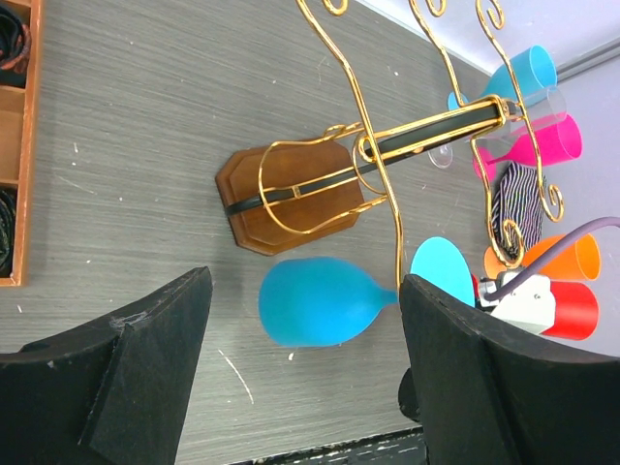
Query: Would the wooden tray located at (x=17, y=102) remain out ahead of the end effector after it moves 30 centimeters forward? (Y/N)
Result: N
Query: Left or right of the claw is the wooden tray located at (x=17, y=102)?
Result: For the wooden tray located at (x=17, y=102), it's left.
